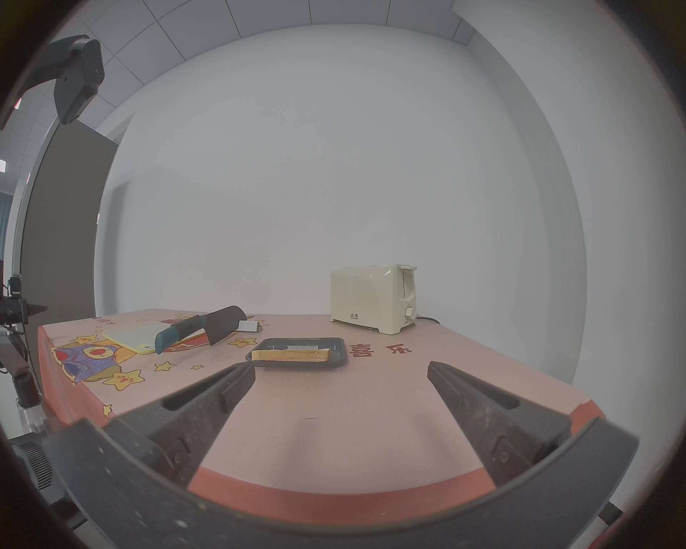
What depth would a depth sensor at the camera report for the surface at 234,266 in m?
approximately 0.651 m
For this image, is the surface at 348,321 less than 0.76 m away from the camera? Yes or no?
yes
Of the surface at 369,381 and the surface at 471,213, which sits deeper in the scene?
the surface at 471,213
Find the distance between the surface at 477,241 and the camera. In m, please.
approximately 0.652 m
